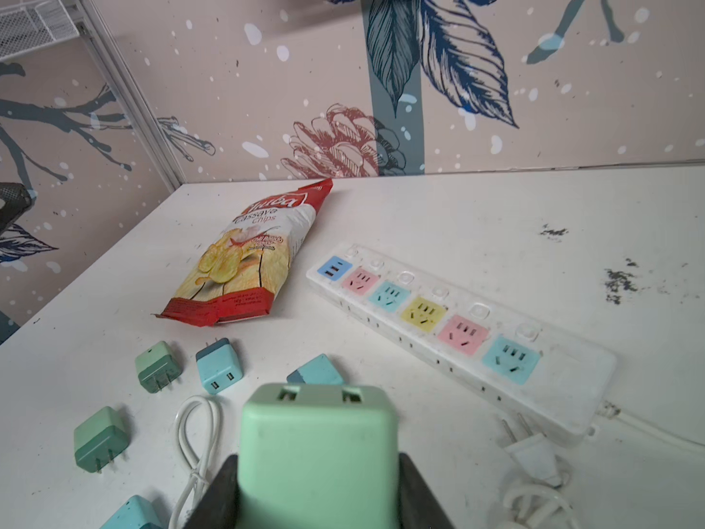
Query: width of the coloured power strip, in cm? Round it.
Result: roughly 8 cm
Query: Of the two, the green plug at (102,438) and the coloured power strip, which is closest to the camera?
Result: the coloured power strip
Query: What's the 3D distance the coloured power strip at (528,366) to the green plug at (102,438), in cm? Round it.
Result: roughly 40 cm
